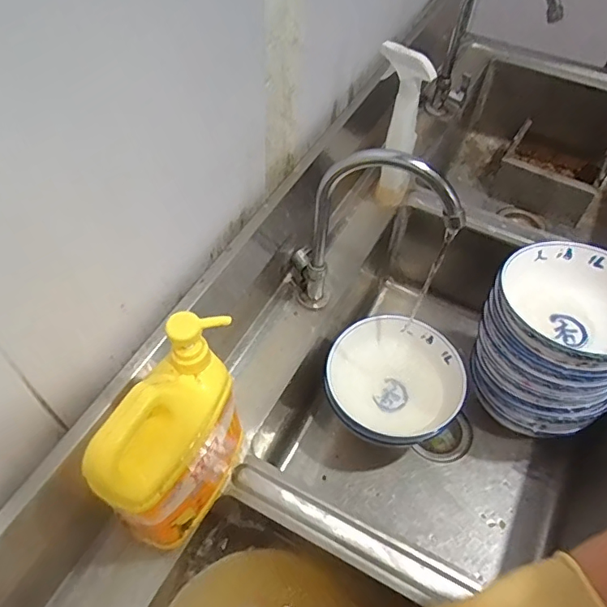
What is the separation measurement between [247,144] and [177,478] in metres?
0.39

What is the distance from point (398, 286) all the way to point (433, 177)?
477 mm

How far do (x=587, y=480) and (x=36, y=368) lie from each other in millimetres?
788

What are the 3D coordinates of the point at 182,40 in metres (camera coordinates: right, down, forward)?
(-0.125, -0.272, 0.544)

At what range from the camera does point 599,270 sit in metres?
0.74

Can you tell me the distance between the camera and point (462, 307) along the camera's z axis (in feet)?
3.22

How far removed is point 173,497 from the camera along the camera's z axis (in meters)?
0.46

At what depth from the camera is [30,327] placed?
1.694ft

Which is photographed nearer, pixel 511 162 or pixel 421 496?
pixel 421 496

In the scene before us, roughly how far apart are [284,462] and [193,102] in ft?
1.72

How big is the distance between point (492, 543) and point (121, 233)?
66.0 centimetres

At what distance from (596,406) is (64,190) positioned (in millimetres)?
707

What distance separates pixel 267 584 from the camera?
61.2 cm

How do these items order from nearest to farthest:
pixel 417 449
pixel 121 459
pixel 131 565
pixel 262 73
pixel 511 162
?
pixel 121 459 → pixel 131 565 → pixel 262 73 → pixel 417 449 → pixel 511 162

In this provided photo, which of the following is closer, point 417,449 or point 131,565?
point 131,565

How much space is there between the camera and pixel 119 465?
40.0 centimetres

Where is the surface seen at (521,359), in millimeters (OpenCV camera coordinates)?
(287, 73, 691)

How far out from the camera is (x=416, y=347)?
0.83 metres

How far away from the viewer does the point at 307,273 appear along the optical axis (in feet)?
2.37

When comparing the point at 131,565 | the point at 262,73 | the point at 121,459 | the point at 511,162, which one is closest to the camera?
the point at 121,459

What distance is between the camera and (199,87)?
571mm

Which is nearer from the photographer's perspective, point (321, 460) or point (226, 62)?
point (226, 62)

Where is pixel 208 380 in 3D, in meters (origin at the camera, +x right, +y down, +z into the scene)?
(-0.085, 0.068, 0.469)
